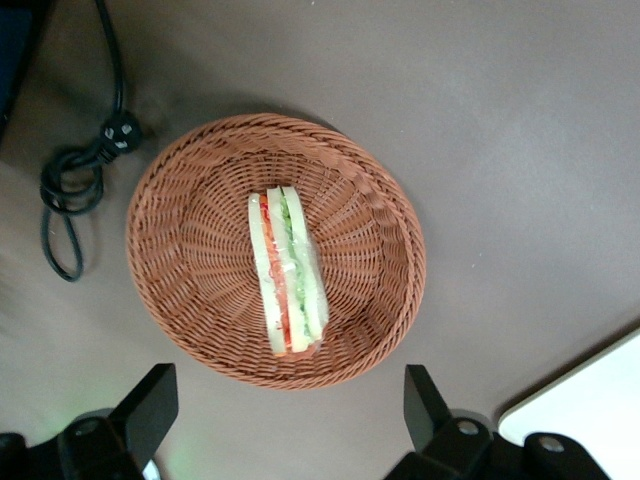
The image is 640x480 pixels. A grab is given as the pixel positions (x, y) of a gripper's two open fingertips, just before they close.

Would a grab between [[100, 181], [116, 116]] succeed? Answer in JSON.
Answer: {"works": false, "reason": "too_narrow"}

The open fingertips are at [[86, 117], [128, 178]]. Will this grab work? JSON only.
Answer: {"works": true}

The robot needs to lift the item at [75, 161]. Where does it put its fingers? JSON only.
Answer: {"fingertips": [[87, 131], [135, 166]]}

